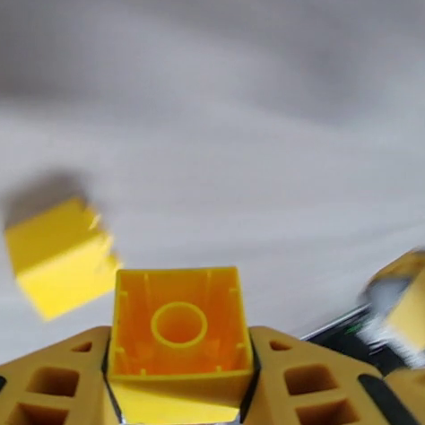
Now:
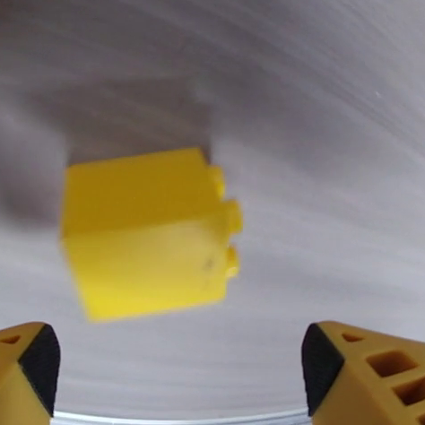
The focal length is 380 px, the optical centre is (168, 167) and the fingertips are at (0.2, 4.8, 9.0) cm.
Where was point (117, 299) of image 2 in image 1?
[56, 303]
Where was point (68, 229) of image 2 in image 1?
[17, 270]
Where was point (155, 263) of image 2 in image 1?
[69, 276]
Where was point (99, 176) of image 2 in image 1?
[25, 232]
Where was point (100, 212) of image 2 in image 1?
[32, 256]
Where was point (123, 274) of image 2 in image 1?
[54, 287]
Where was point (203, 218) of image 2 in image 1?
[88, 243]
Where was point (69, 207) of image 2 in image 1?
[13, 256]
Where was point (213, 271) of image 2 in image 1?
[102, 273]
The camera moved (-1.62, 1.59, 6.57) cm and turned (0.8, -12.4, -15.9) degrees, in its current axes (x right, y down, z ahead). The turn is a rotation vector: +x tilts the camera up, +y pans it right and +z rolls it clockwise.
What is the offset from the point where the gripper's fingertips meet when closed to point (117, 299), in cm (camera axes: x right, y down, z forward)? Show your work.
Same point in image 1: (56, 303)
Lens distortion: too large to triangulate
Depth ~ 9.1 cm
Right of the camera ~ -1.3 cm
Down from the camera ~ 3.4 cm
From the fingertips = (right, down, depth) - fingertips = (-1.3, 3.4, 9.1) - (0.2, 4.8, 9.0) = (-1.5, -1.4, 0.1) cm
Is that point where the fingertips would close? maybe
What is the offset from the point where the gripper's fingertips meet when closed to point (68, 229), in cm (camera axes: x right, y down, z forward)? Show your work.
Same point in image 1: (17, 270)
Lens distortion: too large to triangulate
Depth ~ 8.2 cm
Right of the camera = (x - centre x) * depth / focal length = (68 - 168) * 8.2 / 380 = -2.2 cm
Down from the camera = (y - centre y) * depth / focal length = (229 - 167) * 8.2 / 380 = 1.3 cm
From the fingertips = (right, down, depth) - fingertips = (-2.2, 1.3, 8.2) - (0.2, 4.8, 9.0) = (-2.4, -3.5, -0.8) cm
Is that point where the fingertips would close? no
